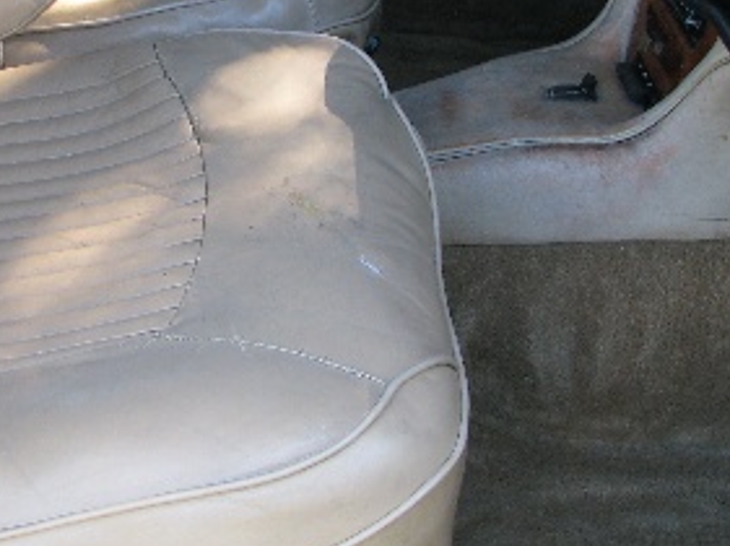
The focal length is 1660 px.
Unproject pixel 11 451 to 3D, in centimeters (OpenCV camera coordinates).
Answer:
(-27, 14, 126)

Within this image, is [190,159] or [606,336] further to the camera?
[606,336]

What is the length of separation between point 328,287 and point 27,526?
342 mm

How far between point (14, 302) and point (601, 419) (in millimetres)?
907

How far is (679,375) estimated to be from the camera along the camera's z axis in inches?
83.1

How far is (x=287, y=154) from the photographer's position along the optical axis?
1.65 m

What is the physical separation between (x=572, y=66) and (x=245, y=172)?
0.83 m

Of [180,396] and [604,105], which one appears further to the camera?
[604,105]

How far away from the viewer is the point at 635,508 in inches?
78.9

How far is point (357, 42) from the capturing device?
223 centimetres

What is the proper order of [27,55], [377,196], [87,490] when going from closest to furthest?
[87,490] < [377,196] < [27,55]

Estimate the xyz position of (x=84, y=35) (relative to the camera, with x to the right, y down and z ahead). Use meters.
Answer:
(-0.36, -0.31, 2.11)

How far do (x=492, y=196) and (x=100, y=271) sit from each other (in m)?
0.74

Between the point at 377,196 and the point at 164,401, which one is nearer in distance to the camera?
the point at 164,401

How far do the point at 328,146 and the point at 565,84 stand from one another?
686 millimetres

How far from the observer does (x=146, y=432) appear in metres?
1.27

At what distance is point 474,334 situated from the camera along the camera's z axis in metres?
2.14

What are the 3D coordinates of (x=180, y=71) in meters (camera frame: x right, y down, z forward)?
(-0.21, -0.22, 1.84)

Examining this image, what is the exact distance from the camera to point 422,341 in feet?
4.67

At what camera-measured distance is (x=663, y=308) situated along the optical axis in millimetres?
2106

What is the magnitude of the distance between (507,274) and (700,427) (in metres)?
0.30

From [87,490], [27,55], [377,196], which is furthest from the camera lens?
[27,55]

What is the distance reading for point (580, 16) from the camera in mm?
2867
